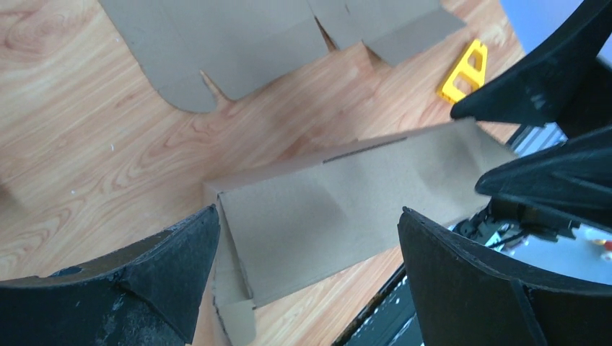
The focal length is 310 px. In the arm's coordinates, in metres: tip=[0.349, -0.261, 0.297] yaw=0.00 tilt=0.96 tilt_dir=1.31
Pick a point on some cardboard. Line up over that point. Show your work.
Cardboard: at (311, 207)
Going straight down, the gripper lands at: (293, 208)
Offset right in the image ≈ 0.010 m
Offset up in the image ≈ 0.001 m
Image right, in the arm's axes = (cos(yaw), sin(yaw)) = (cos(0.00), sin(0.00)) = (1.000, 0.000)
Image up, in the arm's axes = (-sin(yaw), cos(yaw)) = (0.000, 1.000)
Move = offset right · image right + offset up · image up = 0.010 · (1.000, 0.000) + 0.001 · (0.000, 1.000) = (0.010, 0.001) m
Goal = tip + move = (0.349, -0.261) + (0.010, 0.001) = (0.359, -0.260) m
Length of the move = √(0.010² + 0.001²) = 0.010 m
Lined up already (within 0.02 m)? 0.010 < 0.02, so yes
